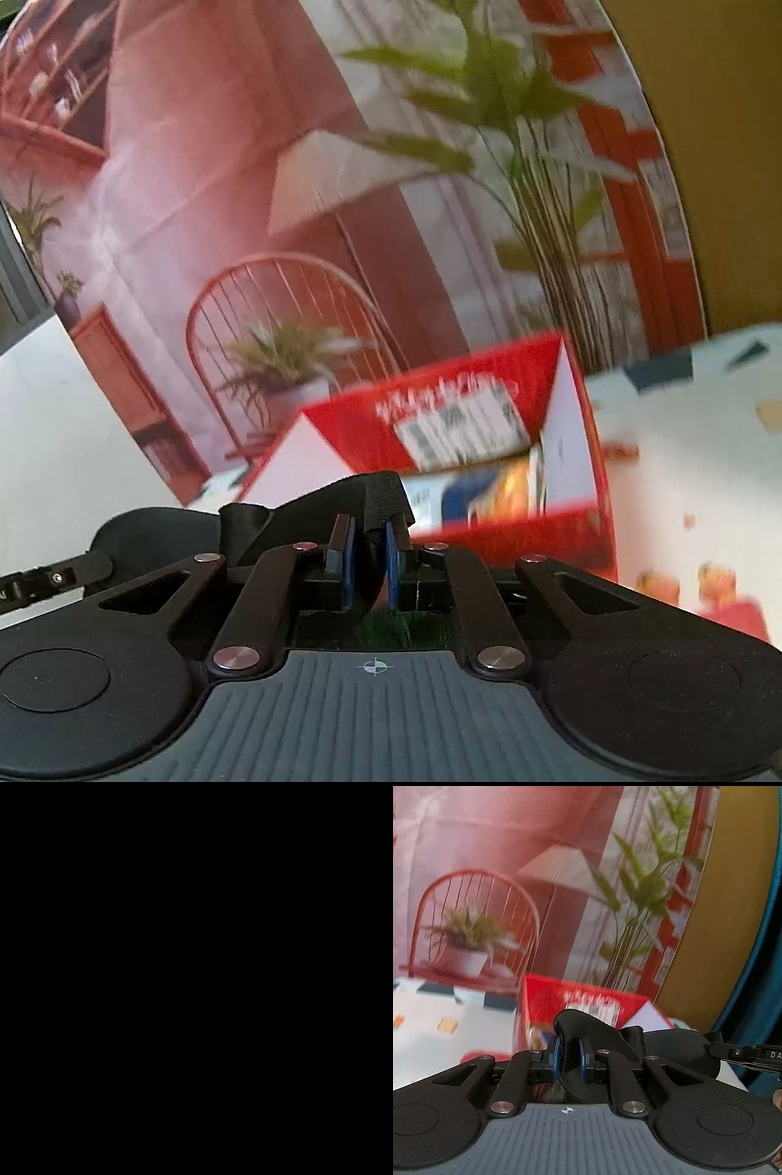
From the lens, the white printed tablecloth @ (407, 1040) is about three hundred nine millimetres away.
The depth at the open red strawberry box @ (583, 1000) is four hundred ninety-eight millimetres.
Of the pair point (622, 821) and point (649, 909), the one farther out is point (649, 909).
From where the picture was taken, point (746, 1023) is about six hundred eleven millimetres away.
The range from the camera to point (472, 861) is five hundred twenty-five millimetres.
The depth at point (505, 876) is five hundred seventy-four millimetres.
Point (742, 1035) lies at roughly six hundred nine millimetres from the camera.
